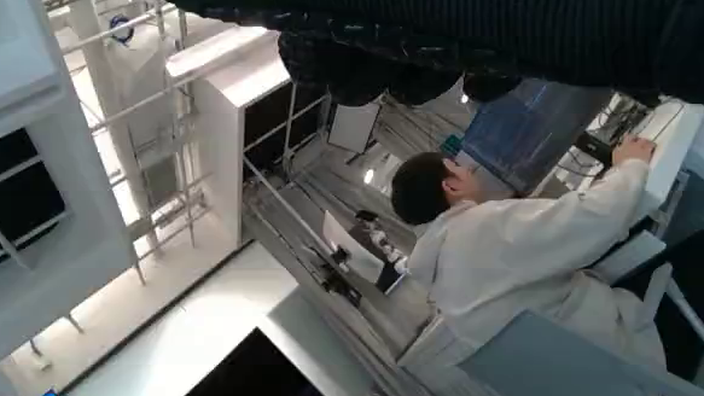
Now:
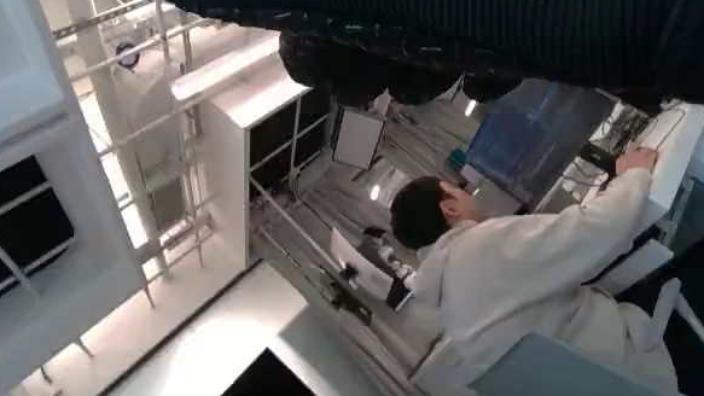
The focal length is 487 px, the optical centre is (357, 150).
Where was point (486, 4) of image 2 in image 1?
on the gripper
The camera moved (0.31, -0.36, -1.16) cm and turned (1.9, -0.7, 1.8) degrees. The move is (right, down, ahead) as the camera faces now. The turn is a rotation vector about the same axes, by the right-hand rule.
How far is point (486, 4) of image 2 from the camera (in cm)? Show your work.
In image 1: it moves with the camera, so can't triangulate
Estimated depth ≈ 6.2 cm
